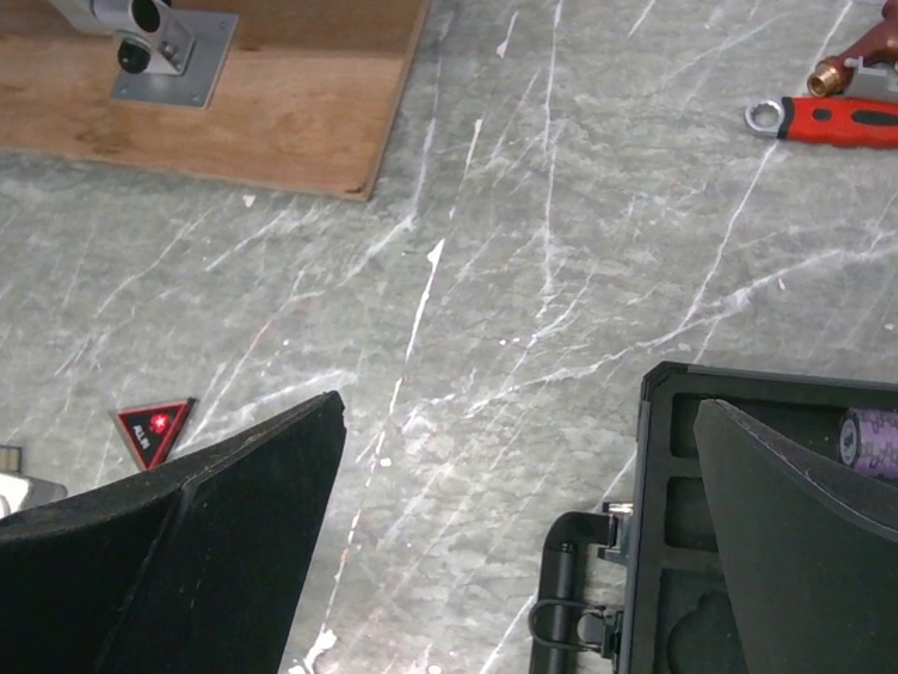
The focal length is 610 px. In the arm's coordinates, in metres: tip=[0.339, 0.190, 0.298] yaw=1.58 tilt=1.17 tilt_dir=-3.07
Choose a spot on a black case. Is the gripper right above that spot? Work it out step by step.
Black case: at (810, 382)
Where the gripper would land: (596, 481)
Offset right in the image: about 0.135 m
Offset up in the image: about 0.053 m
Image right, in the arm's axes = (cos(yaw), sin(yaw)) = (cos(1.58), sin(1.58)) = (-0.009, 1.000)
Image up, in the arm's axes = (-sin(yaw), cos(yaw)) = (-1.000, -0.009)
Move = offset right * image right + offset up * image up = 0.135 * (-0.009, 1.000) + 0.053 * (-1.000, -0.009) = (-0.054, 0.135) m
Goal = tip + move = (0.339, 0.190) + (-0.054, 0.135) = (0.285, 0.325) m
Length of the move = sqrt((-0.054)^2 + 0.135^2) = 0.145 m
Lined up (within 0.02 m)? 0.145 >= 0.02, so no
